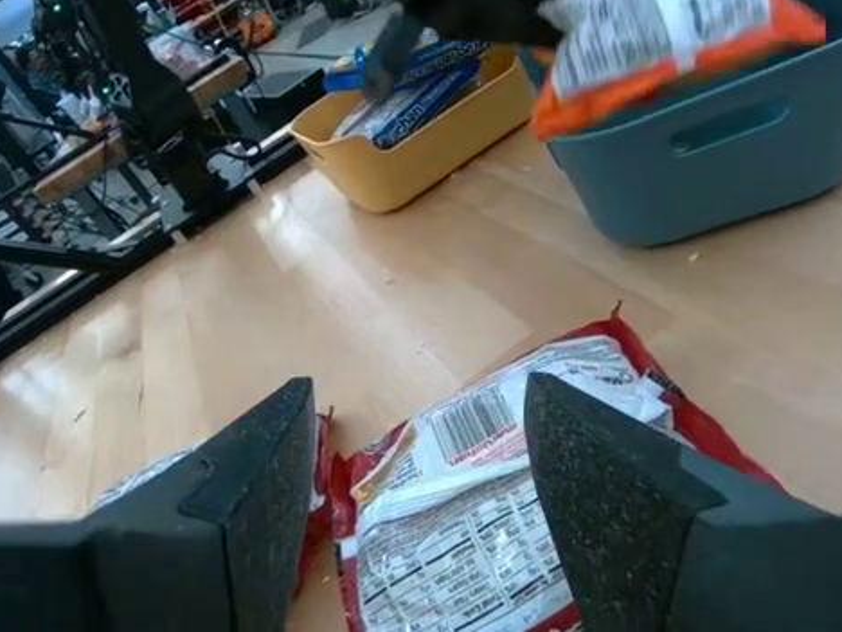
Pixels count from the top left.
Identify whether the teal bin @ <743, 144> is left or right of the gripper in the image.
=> Right.
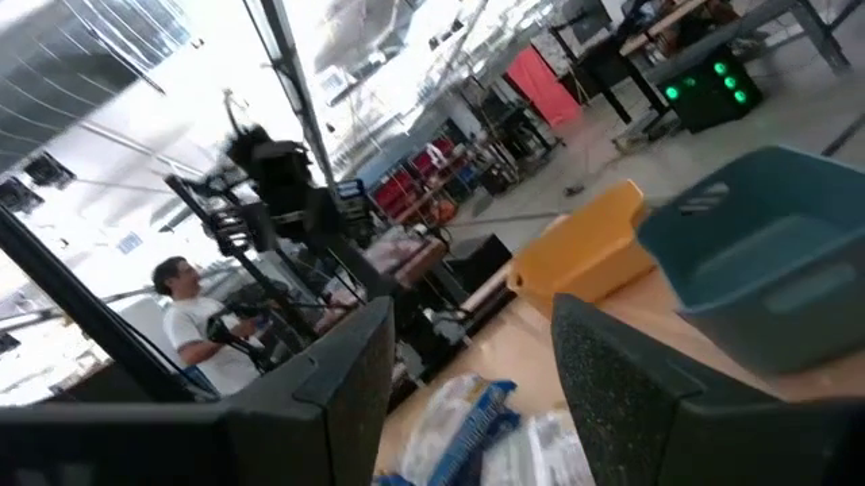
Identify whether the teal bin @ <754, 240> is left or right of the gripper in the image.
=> Right.
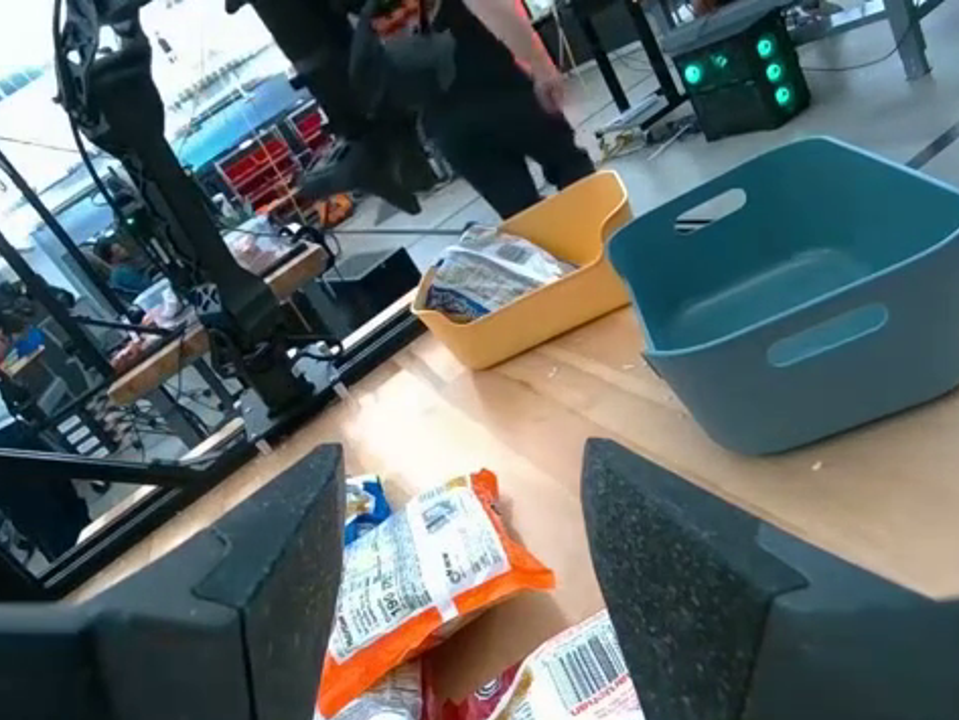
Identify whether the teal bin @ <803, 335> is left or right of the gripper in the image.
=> Right.
